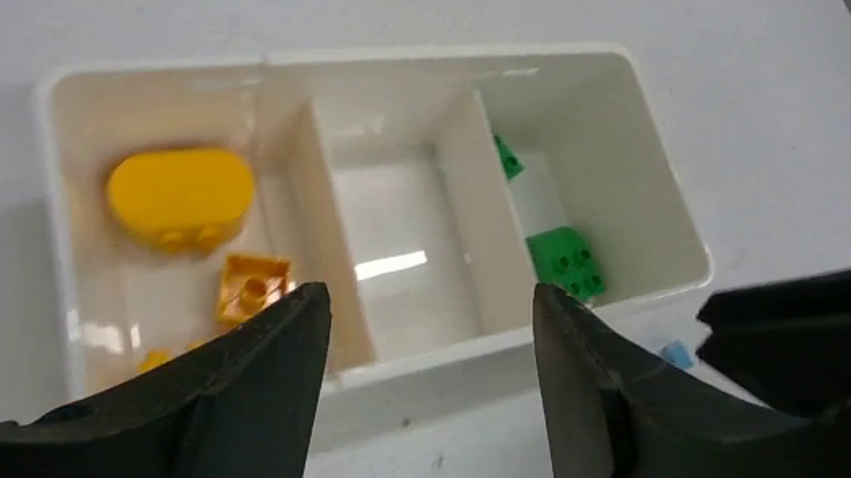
What distance is the green brick at 564,259 from the robot's fingertips?
About 23.1 centimeters from the green brick at 564,259.
By how much, and which way, is the white tray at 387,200 off to the side of the gripper?
Just about 3.8 centimeters left.
Say the depth of the white tray.
36.4 centimeters, roughly.
